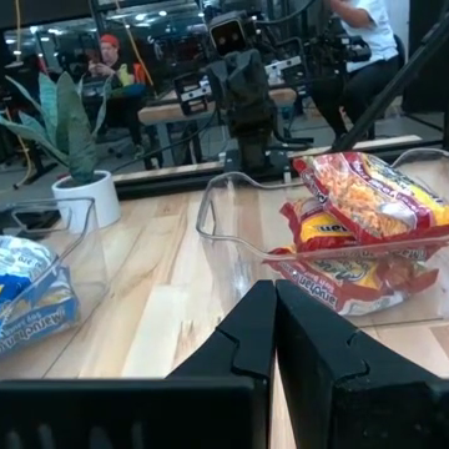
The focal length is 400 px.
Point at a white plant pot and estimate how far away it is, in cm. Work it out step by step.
Position in the image: (110, 206)
Opposite edges: (60, 208), (116, 194)
Apparent size = √((116 − 60)² + (208 − 194)²) = 58 px
True size ≈ 9.2 cm
Depth = focal length × true size / apparent size = 400 × 9.2 / 58 = 63.4 cm
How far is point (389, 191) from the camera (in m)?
0.369
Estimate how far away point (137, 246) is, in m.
0.596
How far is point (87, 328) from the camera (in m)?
0.421
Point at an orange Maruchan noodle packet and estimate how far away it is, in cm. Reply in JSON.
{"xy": [359, 286], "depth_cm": 34.7}
